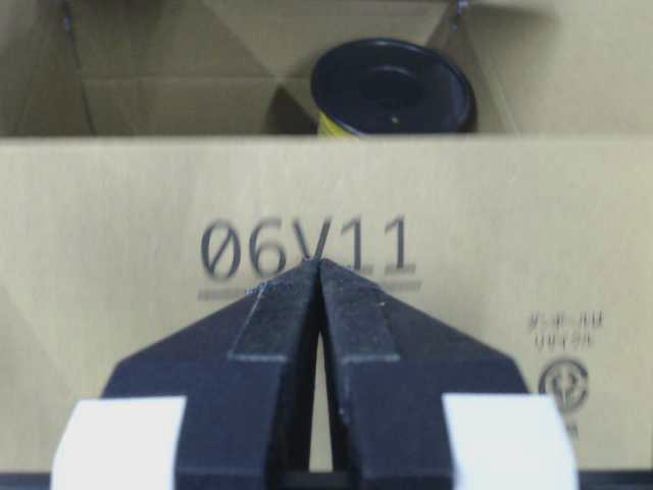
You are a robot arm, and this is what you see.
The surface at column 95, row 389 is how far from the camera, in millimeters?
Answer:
Roughly 161 millimeters from the viewpoint.
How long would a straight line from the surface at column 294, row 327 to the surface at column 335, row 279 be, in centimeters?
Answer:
Just about 4 centimeters.
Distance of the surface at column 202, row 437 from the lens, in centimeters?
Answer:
Roughly 8 centimeters from the viewpoint.
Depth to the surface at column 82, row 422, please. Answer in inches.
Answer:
Depth: 3 inches.
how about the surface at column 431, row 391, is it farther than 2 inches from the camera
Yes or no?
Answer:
yes
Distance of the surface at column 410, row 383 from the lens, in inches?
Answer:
Around 3 inches.
